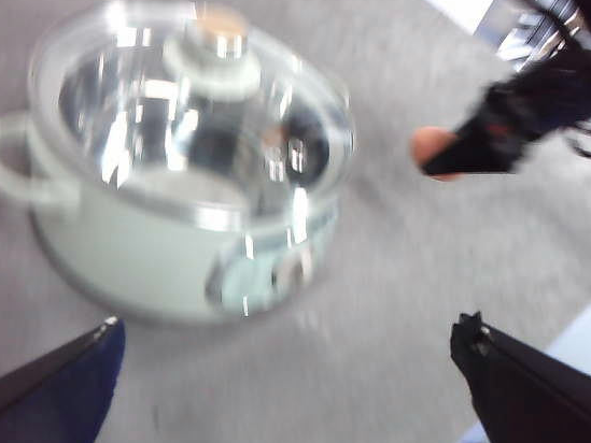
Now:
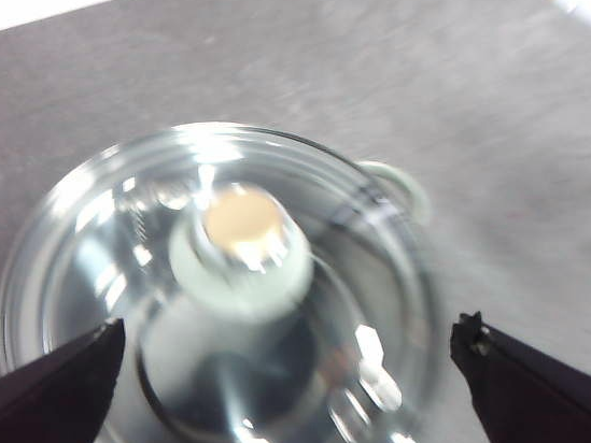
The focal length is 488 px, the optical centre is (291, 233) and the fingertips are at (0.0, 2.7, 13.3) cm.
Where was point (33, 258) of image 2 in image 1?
[61, 57]
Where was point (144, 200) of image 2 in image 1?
[151, 47]
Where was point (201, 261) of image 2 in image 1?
[187, 52]
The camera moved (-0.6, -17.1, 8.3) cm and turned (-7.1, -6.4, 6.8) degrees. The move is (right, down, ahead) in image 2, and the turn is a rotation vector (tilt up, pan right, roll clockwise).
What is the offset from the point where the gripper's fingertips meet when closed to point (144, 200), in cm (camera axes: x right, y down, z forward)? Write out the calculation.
In image 1: (151, 47)
Lens distortion: small
With the camera's turn undone = (151, 47) rotated by (7.1, 6.4, -6.8) degrees = (177, -4)
Shift in y = -4 − 200 = -204 px
Pixels from centre = -4 − 233 = -237 px
Depth = (focal length × move down − pixels from centre × move ahead) ÷ shift = (488 × (-17.1) − (-237) × 8.3) ÷ (-204) = (-8344.8 − (-1967.1)) ÷ (-204) = -6377.7 ÷ (-204) = 31.3 cm
Right of the camera = (x − centre x) × depth ÷ focal length = (144 − 291) × 31.3 ÷ 488 = -9.4 cm
Down from the camera = (y − centre y) × depth ÷ focal length = (200 − 233) × 31.3 ÷ 488 = -2.1 cm
From the fingertips = (right, down, depth) − fingertips = (-9.4, -2.1, 31.3) − (0.0, 2.7, 13.3) = (-9.4, -4.8, 18.0) cm
Between the fingers? no
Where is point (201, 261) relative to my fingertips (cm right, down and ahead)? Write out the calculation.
In image 1: (187, 52)
Lens distortion: small
With the camera's turn undone = (187, 52) rotated by (7.1, 6.4, -6.8) degrees = (214, -5)
Shift in y = -5 − 261 = -266 px
Pixels from centre = -5 − 233 = -238 px
Depth = (focal length × move down − pixels from centre × move ahead) ÷ shift = (488 × (-17.1) − (-238) × 8.3) ÷ (-266) = (-8344.8 − (-1975.4)) ÷ (-266) = -6369.4 ÷ (-266) = 23.9 cm
Right of the camera = (x − centre x) × depth ÷ focal length = (201 − 291) × 23.9 ÷ 488 = -4.4 cm
Down from the camera = (y − centre y) × depth ÷ focal length = (261 − 233) × 23.9 ÷ 488 = 1.4 cm
From the fingertips = (right, down, depth) − fingertips = (-4.4, 1.4, 23.9) − (0.0, 2.7, 13.3) = (-4.4, -1.3, 10.6) cm
Between the fingers? no
